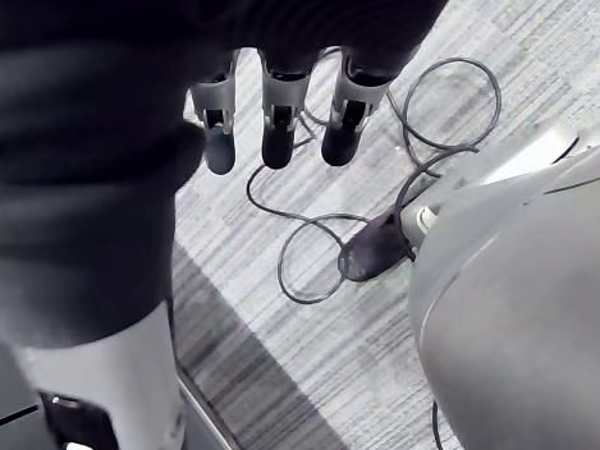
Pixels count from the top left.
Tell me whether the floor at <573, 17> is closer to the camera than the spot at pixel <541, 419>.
no
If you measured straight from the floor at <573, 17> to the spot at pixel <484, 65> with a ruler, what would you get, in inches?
It's about 4.4 in.
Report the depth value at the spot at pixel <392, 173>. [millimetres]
563 mm, roughly.
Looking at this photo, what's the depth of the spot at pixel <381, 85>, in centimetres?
Its depth is about 15.9 cm.
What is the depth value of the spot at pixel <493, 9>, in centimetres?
Roughly 53.0 cm.
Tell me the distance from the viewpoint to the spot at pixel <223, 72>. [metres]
Approximately 0.155 m.
